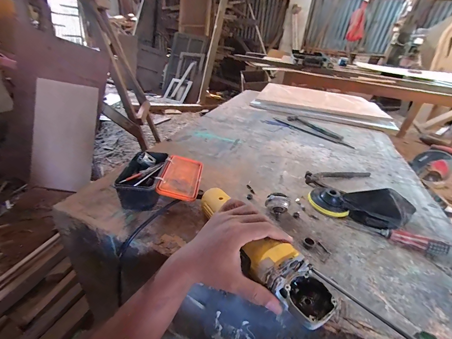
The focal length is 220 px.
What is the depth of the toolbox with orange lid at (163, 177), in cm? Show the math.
Edges: (115, 180), (200, 179)
Real size ≈ 18.2 cm
Apparent size = sqrt((200 - 115)^2 + (180 - 179)^2) = 85 px
Depth = focal length * real size / apparent size = 220 * 18.2 / 85 = 47.1 cm
